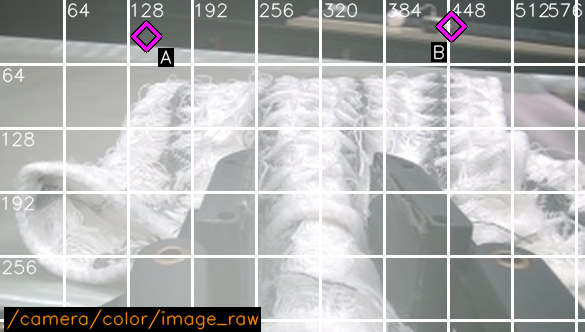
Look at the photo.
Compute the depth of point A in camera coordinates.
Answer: 1.53 metres
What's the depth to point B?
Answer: 1.34 metres
